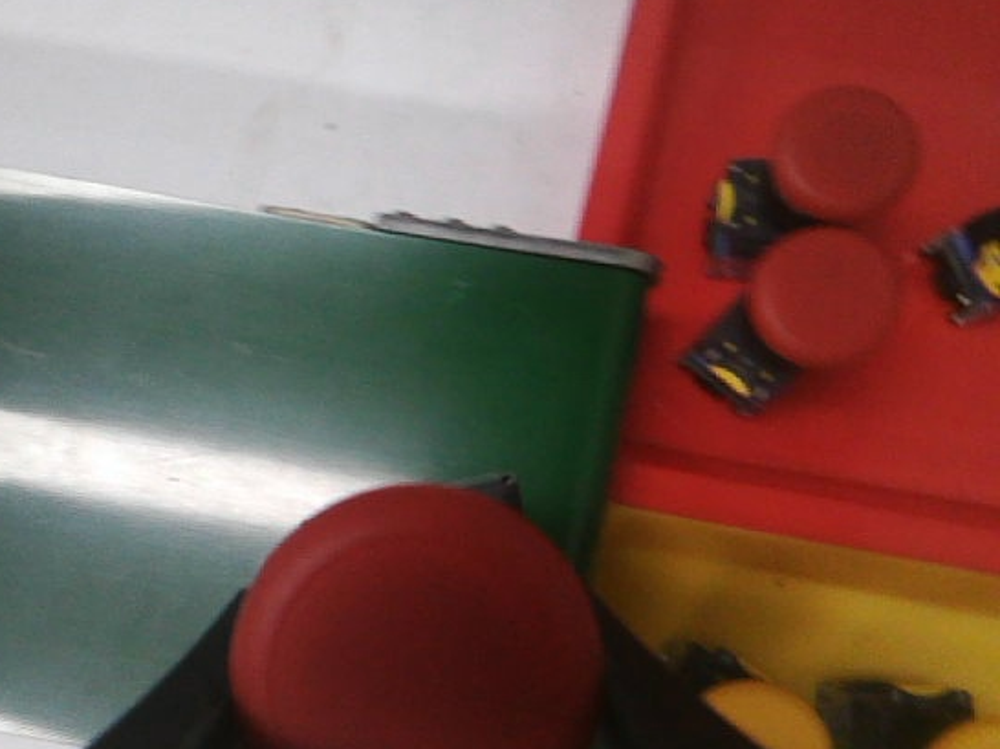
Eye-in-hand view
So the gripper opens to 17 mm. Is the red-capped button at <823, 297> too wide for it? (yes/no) yes
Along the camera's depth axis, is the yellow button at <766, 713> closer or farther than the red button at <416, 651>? farther
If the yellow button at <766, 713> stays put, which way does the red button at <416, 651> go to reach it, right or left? right
